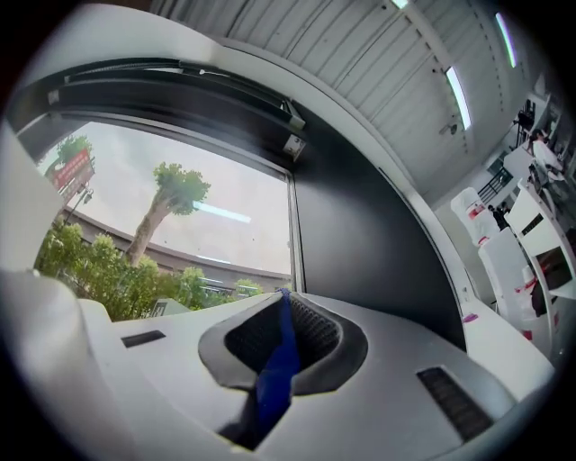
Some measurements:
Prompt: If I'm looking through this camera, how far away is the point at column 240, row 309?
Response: 7.1 cm.

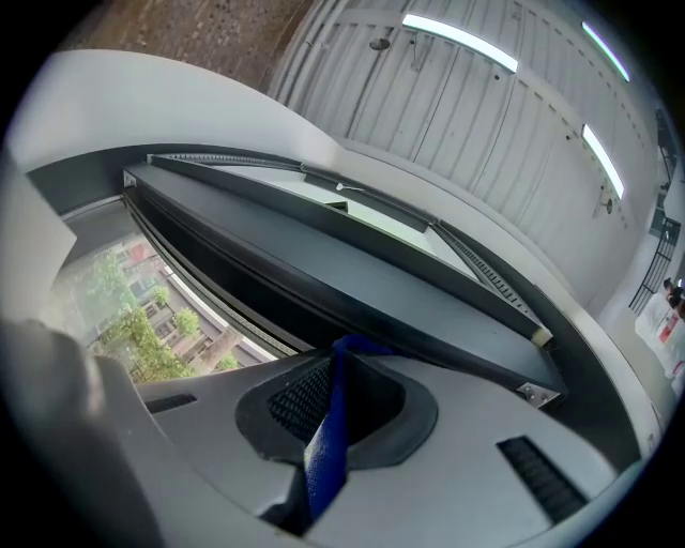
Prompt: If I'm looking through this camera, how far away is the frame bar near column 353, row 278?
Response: 10.9 cm.

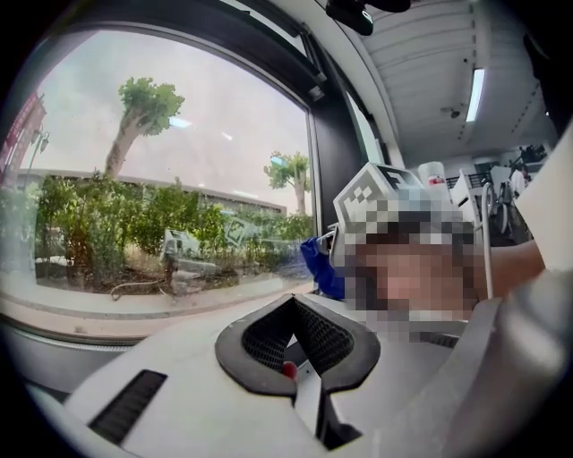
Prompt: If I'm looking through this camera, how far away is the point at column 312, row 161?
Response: 35.5 cm.

